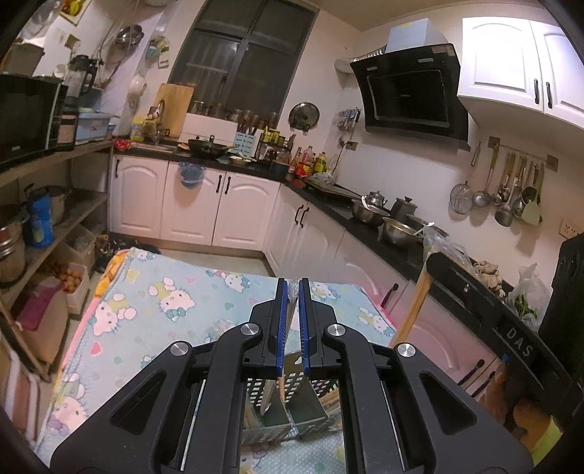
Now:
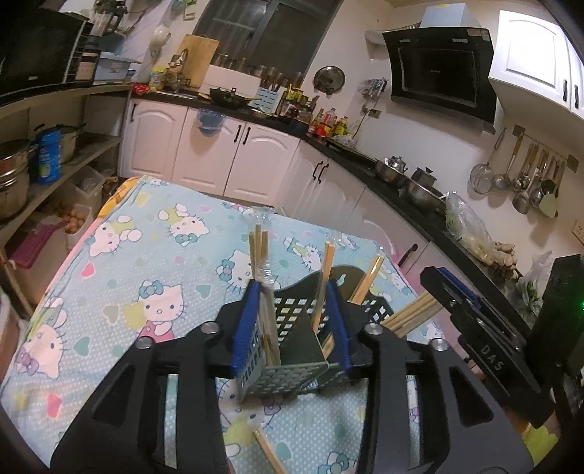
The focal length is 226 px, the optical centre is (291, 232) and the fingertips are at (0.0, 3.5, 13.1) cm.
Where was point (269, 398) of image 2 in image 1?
[257, 446]
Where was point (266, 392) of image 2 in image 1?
[254, 441]
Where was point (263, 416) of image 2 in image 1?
[253, 459]
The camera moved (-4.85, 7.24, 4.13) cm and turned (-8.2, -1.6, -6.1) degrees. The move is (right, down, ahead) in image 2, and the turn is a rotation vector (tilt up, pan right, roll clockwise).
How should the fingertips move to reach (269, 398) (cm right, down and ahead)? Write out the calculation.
Match in image 1: (257, 446)
Lens distortion: too large to triangulate
Depth by eye: about 21.2 cm
Right of the camera: about -2.6 cm
Down from the camera: about 19.6 cm
Offset = (right, down, depth) - fingertips = (-2.6, 19.6, 21.2) - (0.0, 3.5, 13.1) = (-2.6, 16.1, 8.1) cm
Would closing now pinch that exact spot? no
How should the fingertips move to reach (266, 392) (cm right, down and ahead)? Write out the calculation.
Match in image 1: (254, 441)
Lens distortion: too large to triangulate
Depth by eye: about 20.0 cm
Right of the camera: about -2.8 cm
Down from the camera: about 17.5 cm
Offset = (right, down, depth) - fingertips = (-2.8, 17.5, 20.0) - (0.0, 3.5, 13.1) = (-2.8, 14.0, 6.9) cm
Would closing now pinch that exact spot? no
